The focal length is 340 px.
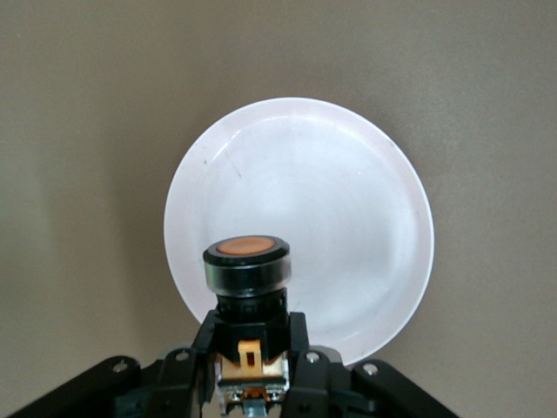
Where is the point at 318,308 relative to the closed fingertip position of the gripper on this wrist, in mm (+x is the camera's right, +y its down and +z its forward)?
(37, 9, 71)

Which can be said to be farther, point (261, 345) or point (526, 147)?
point (526, 147)

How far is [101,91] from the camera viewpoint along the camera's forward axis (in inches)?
10.73

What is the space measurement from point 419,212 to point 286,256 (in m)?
0.106

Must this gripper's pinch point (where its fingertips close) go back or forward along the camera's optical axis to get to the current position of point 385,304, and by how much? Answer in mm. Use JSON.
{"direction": "forward", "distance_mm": 54}

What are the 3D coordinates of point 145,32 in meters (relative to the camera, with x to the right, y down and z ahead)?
(-0.103, -0.136, 0.256)

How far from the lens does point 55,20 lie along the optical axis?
0.910 ft

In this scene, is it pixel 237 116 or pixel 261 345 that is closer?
pixel 261 345

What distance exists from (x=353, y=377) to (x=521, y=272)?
15.7 cm

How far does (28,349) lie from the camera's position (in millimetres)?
329

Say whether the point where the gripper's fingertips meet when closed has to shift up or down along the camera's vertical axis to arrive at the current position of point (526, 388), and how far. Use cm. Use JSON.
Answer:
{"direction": "down", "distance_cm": 5.3}

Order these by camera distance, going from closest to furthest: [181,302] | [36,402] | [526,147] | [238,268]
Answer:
[36,402], [238,268], [526,147], [181,302]

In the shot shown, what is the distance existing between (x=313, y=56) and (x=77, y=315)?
30.1cm

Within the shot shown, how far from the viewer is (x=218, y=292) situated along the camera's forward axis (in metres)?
0.135

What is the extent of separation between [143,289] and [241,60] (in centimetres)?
20.0

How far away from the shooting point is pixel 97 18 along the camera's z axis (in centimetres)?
26.6

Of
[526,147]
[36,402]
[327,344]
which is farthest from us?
[327,344]

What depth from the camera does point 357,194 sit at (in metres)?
0.219

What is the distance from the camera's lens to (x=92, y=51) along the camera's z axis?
27.1cm

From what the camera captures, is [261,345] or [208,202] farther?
[208,202]

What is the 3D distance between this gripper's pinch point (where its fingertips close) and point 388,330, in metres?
0.097

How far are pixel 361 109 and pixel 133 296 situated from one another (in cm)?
23.7

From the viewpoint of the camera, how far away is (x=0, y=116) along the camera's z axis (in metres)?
0.306

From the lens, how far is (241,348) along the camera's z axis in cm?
13.1

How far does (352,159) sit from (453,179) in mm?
64

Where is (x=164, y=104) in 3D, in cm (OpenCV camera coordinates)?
(-8.9, -8.1, 25.8)

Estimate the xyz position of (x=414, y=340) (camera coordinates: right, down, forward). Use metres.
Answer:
(0.091, 0.088, 0.226)
